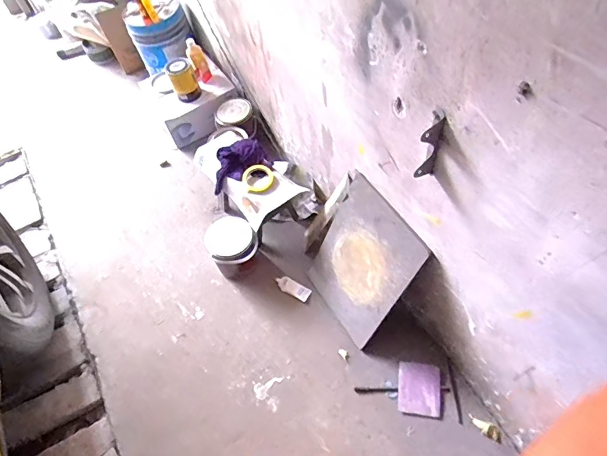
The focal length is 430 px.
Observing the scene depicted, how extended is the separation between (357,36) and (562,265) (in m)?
0.576

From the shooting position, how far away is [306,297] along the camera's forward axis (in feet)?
4.731

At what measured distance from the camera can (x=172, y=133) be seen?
1875mm

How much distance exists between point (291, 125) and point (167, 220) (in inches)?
24.19

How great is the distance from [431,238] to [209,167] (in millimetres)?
819

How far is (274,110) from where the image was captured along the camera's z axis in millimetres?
1655

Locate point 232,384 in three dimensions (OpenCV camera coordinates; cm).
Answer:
(-21.6, 47.4, 131.5)

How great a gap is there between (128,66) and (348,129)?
1.687 meters

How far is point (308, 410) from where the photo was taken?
1.254 meters

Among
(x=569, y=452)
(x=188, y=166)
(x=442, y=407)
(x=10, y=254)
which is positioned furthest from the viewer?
(x=188, y=166)

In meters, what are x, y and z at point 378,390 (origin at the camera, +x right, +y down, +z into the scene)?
(0.218, 0.474, 1.261)

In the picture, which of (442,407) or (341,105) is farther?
(442,407)

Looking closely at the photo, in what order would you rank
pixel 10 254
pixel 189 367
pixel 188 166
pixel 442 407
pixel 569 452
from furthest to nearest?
pixel 188 166, pixel 10 254, pixel 189 367, pixel 442 407, pixel 569 452

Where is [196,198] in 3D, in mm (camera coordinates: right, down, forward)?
(-431, -118, 1748)

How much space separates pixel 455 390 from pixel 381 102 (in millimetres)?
846

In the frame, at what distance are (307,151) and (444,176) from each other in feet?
2.453

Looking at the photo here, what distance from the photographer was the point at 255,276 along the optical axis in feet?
4.805

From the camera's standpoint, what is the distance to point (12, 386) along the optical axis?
1.365 m

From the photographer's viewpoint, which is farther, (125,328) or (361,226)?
(125,328)

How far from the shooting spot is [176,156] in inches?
73.90

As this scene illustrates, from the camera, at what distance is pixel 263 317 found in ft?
4.662

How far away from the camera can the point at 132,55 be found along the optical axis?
7.478 ft

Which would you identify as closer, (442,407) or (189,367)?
(442,407)
